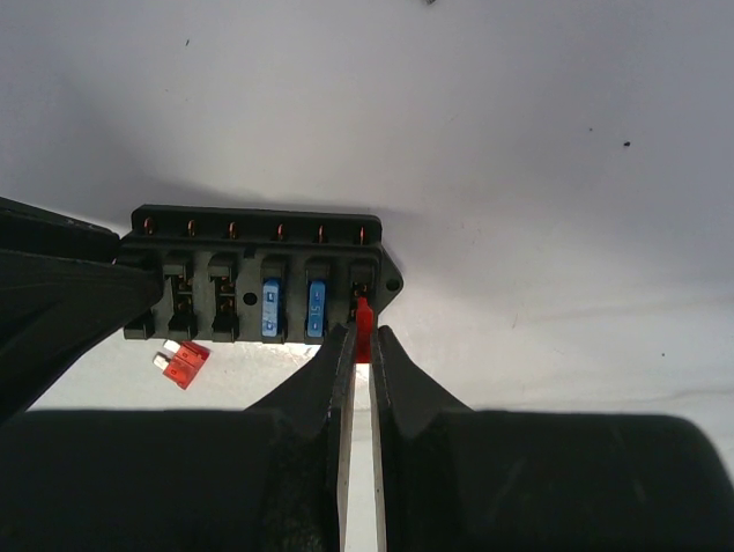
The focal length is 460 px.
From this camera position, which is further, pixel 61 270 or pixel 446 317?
pixel 446 317

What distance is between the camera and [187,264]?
158 millimetres

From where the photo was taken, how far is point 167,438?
0.032m

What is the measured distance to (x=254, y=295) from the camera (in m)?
0.171

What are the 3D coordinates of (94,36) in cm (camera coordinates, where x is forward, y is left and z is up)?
(15.6, 9.4, 8.2)

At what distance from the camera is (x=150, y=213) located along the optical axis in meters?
0.167

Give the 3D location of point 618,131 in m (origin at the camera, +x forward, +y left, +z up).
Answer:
(0.175, -0.098, 0.056)

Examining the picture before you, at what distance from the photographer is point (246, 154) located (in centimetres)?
17.1

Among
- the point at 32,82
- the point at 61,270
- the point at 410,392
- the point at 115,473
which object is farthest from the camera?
the point at 32,82

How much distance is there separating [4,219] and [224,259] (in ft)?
0.204

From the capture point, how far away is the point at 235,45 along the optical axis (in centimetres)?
15.9

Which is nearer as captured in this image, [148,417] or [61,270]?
[148,417]

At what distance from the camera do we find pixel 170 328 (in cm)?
16.9

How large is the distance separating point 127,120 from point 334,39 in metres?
0.081

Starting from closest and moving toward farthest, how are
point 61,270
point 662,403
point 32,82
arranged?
point 61,270
point 32,82
point 662,403

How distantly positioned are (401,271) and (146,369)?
0.397 ft

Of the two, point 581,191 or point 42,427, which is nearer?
point 42,427

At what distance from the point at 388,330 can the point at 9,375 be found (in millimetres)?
107

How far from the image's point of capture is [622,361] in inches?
8.32

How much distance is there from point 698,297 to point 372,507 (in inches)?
7.35

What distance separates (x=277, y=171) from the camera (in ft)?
0.572

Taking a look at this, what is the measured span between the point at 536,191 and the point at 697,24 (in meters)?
0.080

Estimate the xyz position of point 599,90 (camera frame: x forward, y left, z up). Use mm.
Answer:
(169, -88, 70)
